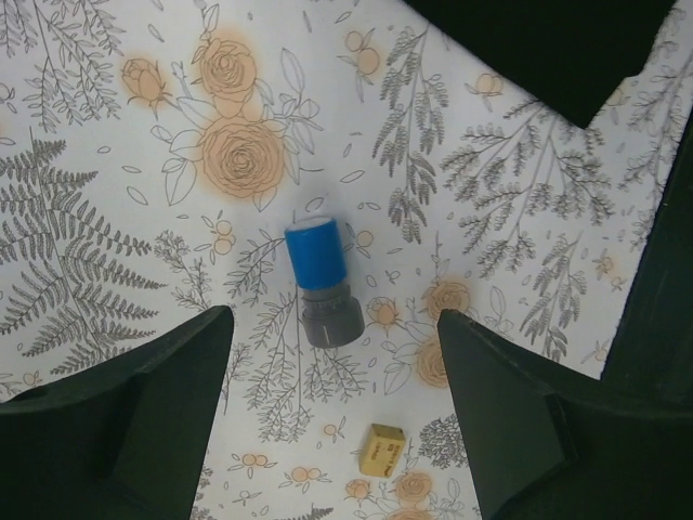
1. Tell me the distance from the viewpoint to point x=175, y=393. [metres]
~0.099 metres.
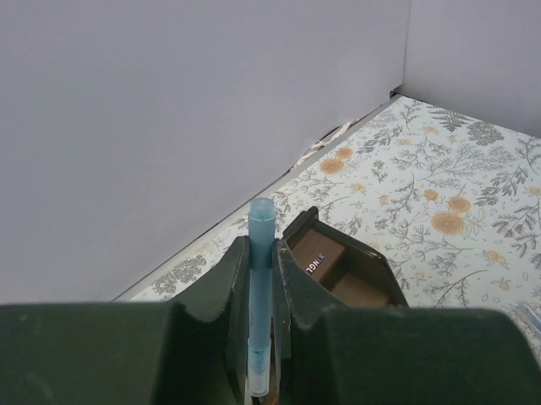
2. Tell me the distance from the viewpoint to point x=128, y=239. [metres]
~0.463 metres.
